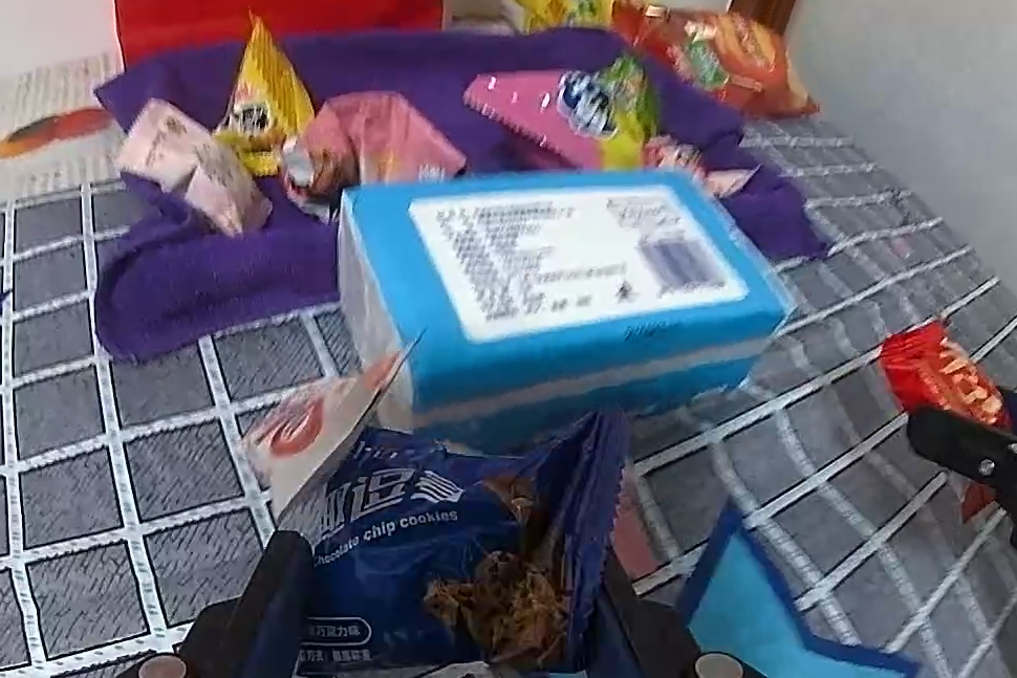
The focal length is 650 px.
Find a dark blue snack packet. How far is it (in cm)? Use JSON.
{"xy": [446, 555], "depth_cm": 10.5}
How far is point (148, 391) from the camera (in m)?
0.223
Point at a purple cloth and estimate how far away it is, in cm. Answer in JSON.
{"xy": [177, 282], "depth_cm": 22.3}
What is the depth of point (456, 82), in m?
0.392
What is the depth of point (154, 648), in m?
0.166
